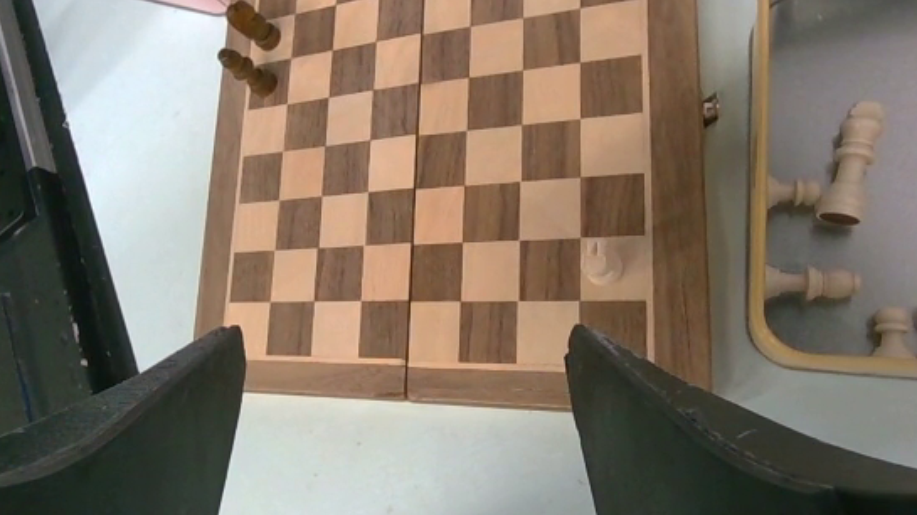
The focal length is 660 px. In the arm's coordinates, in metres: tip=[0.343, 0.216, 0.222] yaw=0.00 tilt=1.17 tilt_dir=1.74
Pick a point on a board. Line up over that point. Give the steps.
Board: at (475, 115)
Where the gripper would land: (546, 389)
Offset right in the picture ≈ -0.029 m
Offset up in the picture ≈ 0.143 m
Picture right, in the arm's axes = (cos(yaw), sin(yaw)) = (cos(0.00), sin(0.00)) = (1.000, 0.000)
Picture up, in the arm's axes = (-sin(yaw), cos(yaw)) = (0.000, 1.000)
Move = offset right × picture right + offset up × picture up = -0.029 × (1.000, 0.000) + 0.143 × (0.000, 1.000) = (-0.029, 0.143) m
Target = tip + move = (0.343, 0.216) + (-0.029, 0.143) = (0.314, 0.359) m
Distance to move = √((-0.029)² + 0.143²) = 0.146 m
Lined up before the move (within 0.02 m)? 0.146 ≥ 0.02, so no
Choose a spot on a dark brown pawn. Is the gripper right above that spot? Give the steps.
Dark brown pawn: at (261, 81)
Where the gripper would land: (546, 389)
Offset right in the picture ≈ -0.160 m
Offset up in the picture ≈ 0.187 m
Picture right, in the arm's axes = (cos(yaw), sin(yaw)) = (cos(0.00), sin(0.00)) = (1.000, 0.000)
Picture up, in the arm's axes = (-sin(yaw), cos(yaw)) = (0.000, 1.000)
Move = offset right × picture right + offset up × picture up = -0.160 × (1.000, 0.000) + 0.187 × (0.000, 1.000) = (-0.160, 0.187) m
Target = tip + move = (0.343, 0.216) + (-0.160, 0.187) = (0.183, 0.403) m
Distance to move = √((-0.160)² + 0.187²) = 0.246 m
Lined up (within 0.02 m)? 0.246 ≥ 0.02, so no
